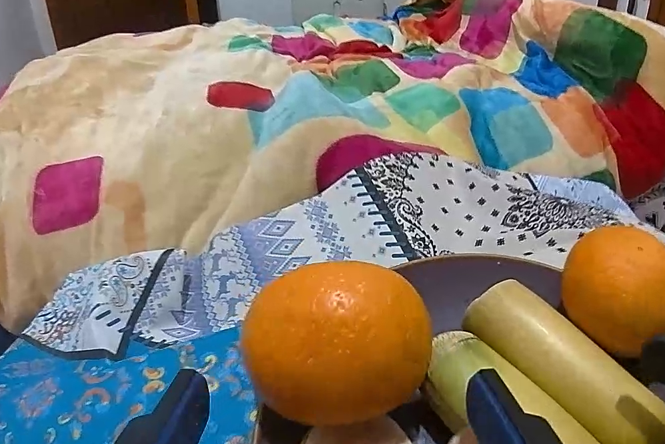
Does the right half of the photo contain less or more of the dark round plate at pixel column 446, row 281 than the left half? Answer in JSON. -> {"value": "more"}
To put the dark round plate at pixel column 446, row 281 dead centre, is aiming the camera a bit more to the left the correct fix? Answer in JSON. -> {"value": "no"}
